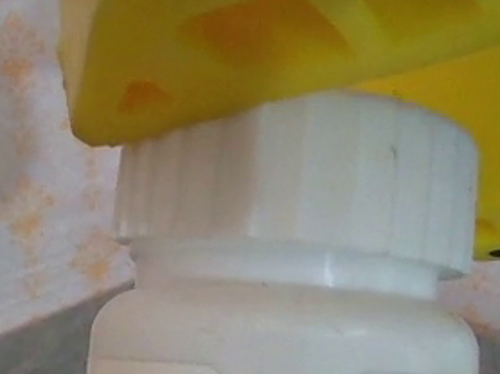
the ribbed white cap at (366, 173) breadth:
1.3 centimetres
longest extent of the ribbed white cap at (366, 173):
3.8 centimetres
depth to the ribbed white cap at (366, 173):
6.6 centimetres
